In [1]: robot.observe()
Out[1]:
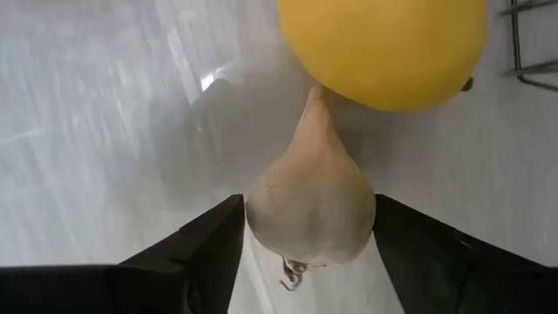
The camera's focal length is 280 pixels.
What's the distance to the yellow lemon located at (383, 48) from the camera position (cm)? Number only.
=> 8.3
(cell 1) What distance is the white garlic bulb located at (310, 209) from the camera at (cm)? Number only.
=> 9.2
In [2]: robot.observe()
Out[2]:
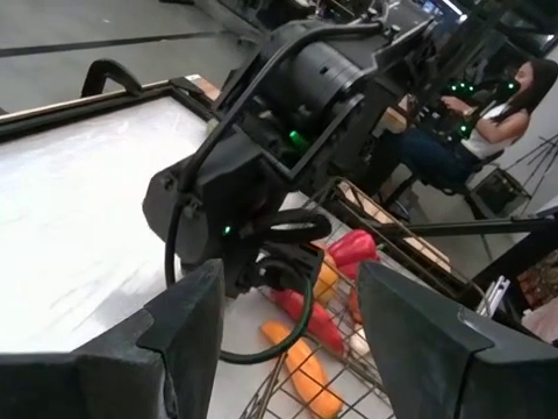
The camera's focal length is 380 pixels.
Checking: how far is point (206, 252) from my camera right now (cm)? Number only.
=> 25.6
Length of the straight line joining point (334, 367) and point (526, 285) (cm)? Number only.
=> 319.3
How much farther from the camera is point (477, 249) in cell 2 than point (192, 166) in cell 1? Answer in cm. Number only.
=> 352.1
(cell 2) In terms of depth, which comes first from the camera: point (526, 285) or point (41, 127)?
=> point (41, 127)
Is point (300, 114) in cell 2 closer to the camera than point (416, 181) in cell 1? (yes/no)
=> No
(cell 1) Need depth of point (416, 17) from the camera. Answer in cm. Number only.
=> 7.9
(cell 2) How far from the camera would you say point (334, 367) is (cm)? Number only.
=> 47.3
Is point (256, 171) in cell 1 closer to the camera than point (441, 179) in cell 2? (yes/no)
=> Yes
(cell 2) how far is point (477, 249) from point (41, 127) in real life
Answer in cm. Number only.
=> 388.2
